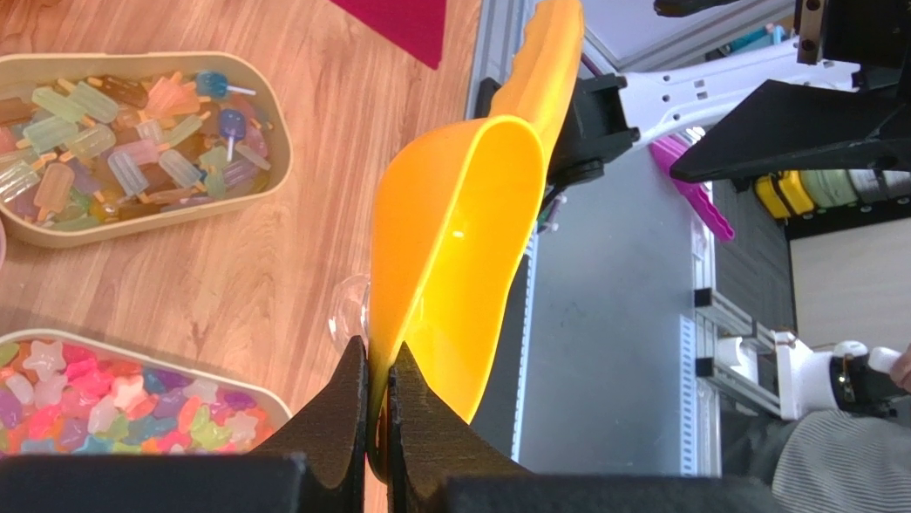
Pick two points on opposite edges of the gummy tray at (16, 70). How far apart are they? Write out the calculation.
Actual size ≈ 11.4 cm
Opposite edges: (123, 55), (125, 235)
Size in the image = sqrt((125 - 123)^2 + (235 - 55)^2) = 180 px
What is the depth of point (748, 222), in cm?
333.3
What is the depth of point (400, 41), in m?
0.555
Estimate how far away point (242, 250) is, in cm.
41.3
